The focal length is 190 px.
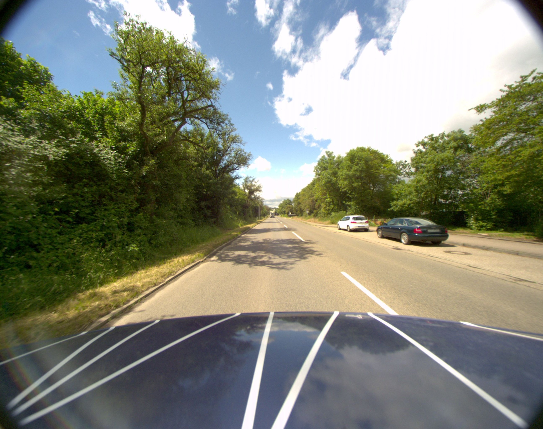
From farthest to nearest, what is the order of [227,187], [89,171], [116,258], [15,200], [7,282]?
1. [227,187]
2. [89,171]
3. [116,258]
4. [15,200]
5. [7,282]

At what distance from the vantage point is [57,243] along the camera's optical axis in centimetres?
510

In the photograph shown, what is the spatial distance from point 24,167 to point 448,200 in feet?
108

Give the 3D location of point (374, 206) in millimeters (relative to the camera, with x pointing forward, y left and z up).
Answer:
(27230, -14566, 1432)

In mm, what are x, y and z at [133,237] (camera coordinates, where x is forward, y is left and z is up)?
(7130, 5217, -773)

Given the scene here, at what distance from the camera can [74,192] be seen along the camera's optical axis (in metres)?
6.45

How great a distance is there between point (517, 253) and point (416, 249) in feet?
10.3

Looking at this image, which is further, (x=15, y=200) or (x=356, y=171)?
(x=356, y=171)

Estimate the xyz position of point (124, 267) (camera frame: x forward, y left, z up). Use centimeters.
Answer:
(573, 444, -152)

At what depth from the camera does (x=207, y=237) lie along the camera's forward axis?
538 inches

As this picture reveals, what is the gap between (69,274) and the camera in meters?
5.02

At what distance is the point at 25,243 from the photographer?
4.32 metres

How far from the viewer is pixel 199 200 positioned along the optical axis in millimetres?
19604

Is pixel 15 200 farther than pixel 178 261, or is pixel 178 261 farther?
pixel 178 261

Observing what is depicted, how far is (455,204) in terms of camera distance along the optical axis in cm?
2247

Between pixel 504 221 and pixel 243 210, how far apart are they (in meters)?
35.5

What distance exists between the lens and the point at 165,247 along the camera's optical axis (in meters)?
8.90

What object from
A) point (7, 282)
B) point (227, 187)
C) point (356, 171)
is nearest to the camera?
point (7, 282)

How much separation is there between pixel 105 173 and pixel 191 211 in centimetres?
1035

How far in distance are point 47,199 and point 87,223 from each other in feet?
7.60

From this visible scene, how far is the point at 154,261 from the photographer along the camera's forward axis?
7391 millimetres

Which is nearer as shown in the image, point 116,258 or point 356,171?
point 116,258

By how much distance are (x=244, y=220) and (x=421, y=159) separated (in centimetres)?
2583
